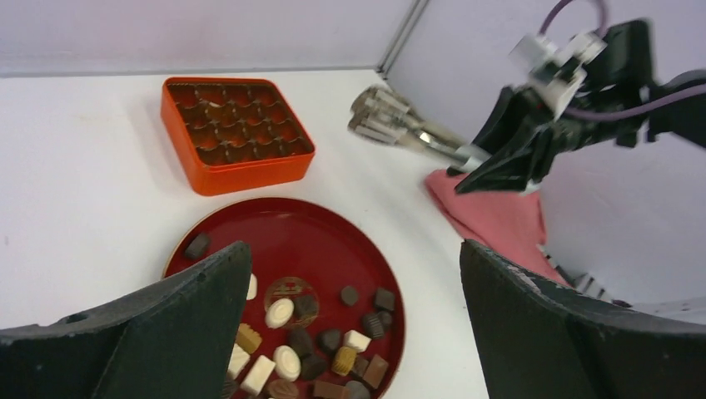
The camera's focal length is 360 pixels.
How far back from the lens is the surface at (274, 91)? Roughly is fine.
Approximately 62 cm.

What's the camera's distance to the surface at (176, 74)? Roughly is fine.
Approximately 64 cm.

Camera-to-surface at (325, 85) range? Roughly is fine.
Approximately 80 cm.

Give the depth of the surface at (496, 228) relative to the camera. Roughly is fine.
Approximately 70 cm.

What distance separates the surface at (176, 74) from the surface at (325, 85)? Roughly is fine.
Approximately 30 cm.

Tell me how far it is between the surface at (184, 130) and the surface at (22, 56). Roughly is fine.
Approximately 25 cm.

